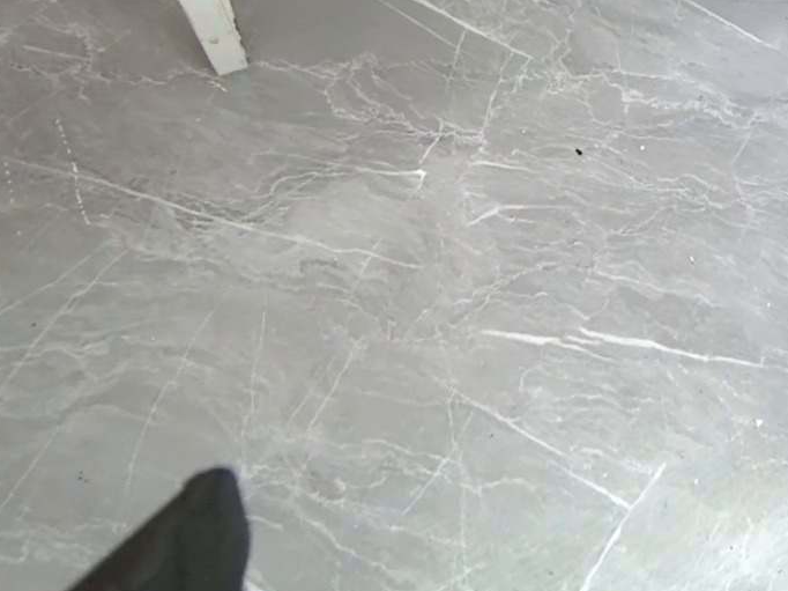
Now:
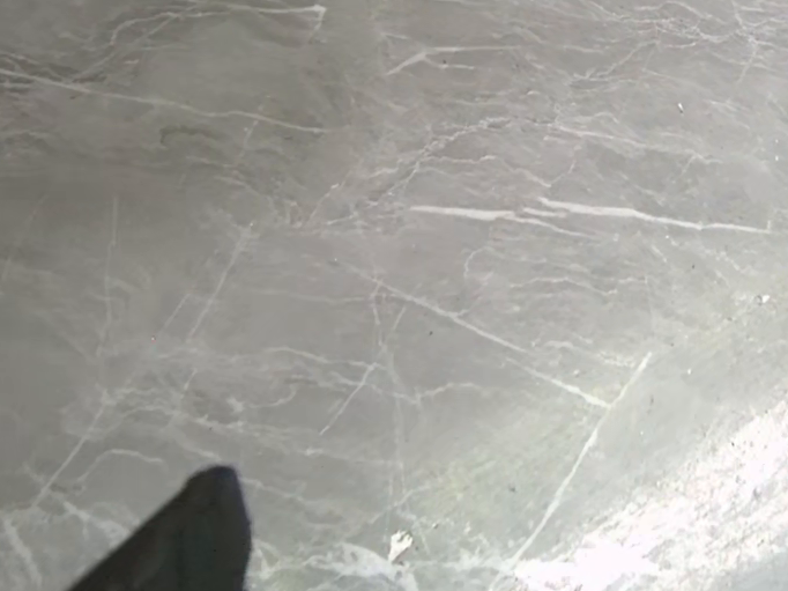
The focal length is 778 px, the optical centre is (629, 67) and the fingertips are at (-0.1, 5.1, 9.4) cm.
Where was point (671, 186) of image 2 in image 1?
[684, 324]
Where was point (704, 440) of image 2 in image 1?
[707, 542]
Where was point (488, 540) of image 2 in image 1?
out of view
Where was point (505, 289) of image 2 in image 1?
[551, 402]
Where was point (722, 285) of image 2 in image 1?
[723, 408]
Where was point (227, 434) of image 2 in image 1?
[332, 508]
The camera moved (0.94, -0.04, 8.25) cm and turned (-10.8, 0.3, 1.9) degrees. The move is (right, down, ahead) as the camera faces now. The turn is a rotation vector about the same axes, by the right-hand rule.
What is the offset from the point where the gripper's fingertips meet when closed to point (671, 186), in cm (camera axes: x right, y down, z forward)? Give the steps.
Same point in image 1: (684, 324)
Lens distortion: small, but non-square pixels can throw off triangulation
Depth by eye ≈ 27.3 cm
Right of the camera ≈ 1.5 cm
Down from the camera ≈ 3.9 cm
From the fingertips = (right, down, depth) - fingertips = (1.5, 3.9, 27.3) - (-0.1, 5.1, 9.4) = (1.6, -1.2, 17.9) cm
Between the fingers? no
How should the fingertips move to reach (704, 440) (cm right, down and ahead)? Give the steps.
Same point in image 1: (707, 542)
Lens distortion: small, but non-square pixels can throw off triangulation
Depth by eye ≈ 26.0 cm
Right of the camera ≈ 2.5 cm
Down from the camera ≈ 11.7 cm
From the fingertips = (right, down, depth) - fingertips = (2.5, 11.7, 26.0) - (-0.1, 5.1, 9.4) = (2.6, 6.6, 16.6) cm
Between the fingers? no
